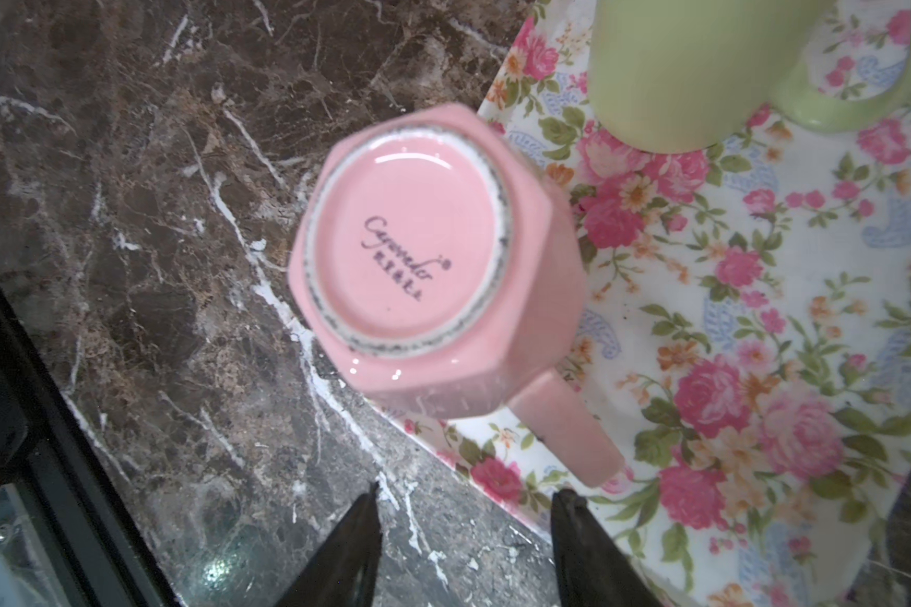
Would the floral tray at (765, 361) be to the left of the fingers in this picture? (Y/N)
N
right or left: where does the floral tray at (765, 361) have to go to get to the mug at (437, 275)?
left
From the camera's viewpoint, does the mug at (437, 275) sit closer or farther than the floral tray at (765, 361)?
closer
which vertical way in the frame should the gripper move to stay clear of the mug at (437, 275)?
down
